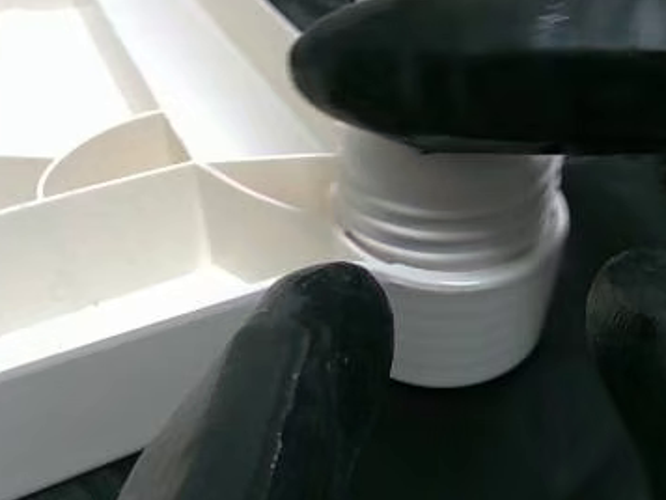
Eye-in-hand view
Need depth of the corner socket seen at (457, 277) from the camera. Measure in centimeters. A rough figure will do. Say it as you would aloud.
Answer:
fifteen centimetres
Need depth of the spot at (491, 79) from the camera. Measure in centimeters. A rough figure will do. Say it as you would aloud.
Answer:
ten centimetres
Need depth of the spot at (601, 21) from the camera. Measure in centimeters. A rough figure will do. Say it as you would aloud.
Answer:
ten centimetres
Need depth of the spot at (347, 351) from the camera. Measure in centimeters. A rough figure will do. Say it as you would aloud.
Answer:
eight centimetres
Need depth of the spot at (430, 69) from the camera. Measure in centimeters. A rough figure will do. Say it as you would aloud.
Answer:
eleven centimetres
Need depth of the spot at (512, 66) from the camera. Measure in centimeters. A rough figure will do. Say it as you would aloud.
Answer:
ten centimetres
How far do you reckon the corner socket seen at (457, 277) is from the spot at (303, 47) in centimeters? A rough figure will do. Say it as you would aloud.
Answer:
five centimetres
